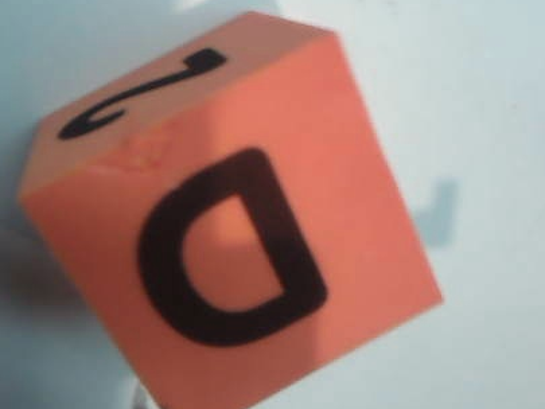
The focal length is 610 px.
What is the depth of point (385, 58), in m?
0.14
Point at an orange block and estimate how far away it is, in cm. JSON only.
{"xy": [214, 198], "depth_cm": 9.0}
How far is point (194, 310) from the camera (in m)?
0.10
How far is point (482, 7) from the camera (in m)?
0.14
